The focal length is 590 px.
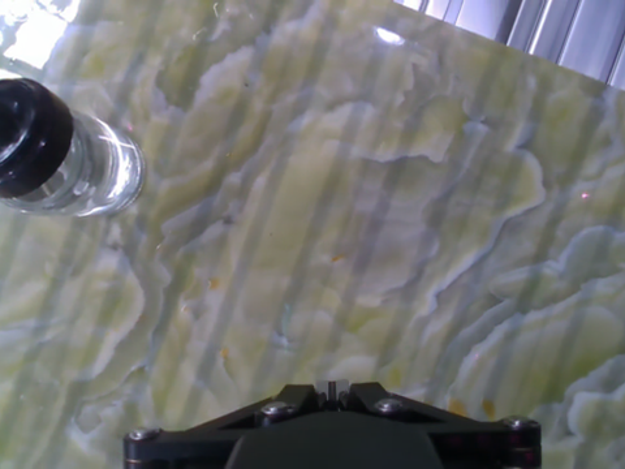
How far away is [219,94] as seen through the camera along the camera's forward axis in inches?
16.56

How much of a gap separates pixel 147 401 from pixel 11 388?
9.7 cm

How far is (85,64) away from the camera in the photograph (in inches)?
16.67

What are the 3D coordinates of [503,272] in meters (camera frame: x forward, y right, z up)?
(0.416, 0.137, -0.028)

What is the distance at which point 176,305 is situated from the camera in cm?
42.6

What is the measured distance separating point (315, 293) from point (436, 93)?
0.17m

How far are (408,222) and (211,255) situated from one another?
0.468ft

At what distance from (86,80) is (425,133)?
24.2cm

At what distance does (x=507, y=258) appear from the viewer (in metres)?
0.42

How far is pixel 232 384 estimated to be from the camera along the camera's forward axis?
16.80 inches

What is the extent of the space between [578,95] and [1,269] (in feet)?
1.40

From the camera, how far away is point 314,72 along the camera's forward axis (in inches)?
16.44

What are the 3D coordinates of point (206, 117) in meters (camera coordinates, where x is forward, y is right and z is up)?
(0.421, -0.075, 0.083)

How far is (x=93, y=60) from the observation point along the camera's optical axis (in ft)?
1.39

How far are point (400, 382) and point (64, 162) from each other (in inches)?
10.35

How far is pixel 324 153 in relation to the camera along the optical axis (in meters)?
0.42

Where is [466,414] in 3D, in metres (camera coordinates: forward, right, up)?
(0.421, 0.111, -0.130)

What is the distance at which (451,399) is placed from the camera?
1.381 ft
